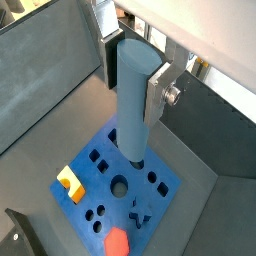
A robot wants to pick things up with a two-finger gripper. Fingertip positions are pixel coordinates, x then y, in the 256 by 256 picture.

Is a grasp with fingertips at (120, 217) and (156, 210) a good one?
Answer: Yes

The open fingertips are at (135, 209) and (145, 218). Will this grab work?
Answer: No

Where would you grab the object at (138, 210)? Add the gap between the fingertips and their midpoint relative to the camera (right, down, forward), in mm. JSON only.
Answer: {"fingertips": [[128, 203], [152, 225]], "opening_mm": 60, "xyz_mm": [32, 138, 333]}

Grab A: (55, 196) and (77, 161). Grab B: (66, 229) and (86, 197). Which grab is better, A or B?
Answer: A

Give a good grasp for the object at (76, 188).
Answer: [[67, 192], [81, 175]]

